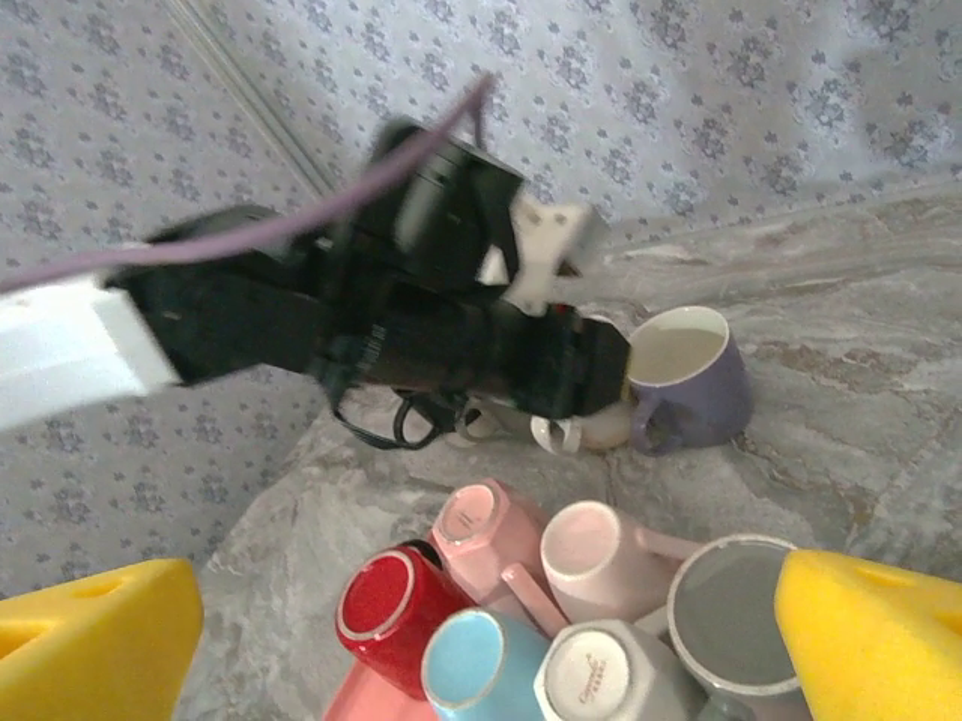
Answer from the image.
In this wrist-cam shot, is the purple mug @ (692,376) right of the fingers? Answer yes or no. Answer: yes
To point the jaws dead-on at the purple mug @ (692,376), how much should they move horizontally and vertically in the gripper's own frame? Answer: 0.151 m right; 0.118 m down
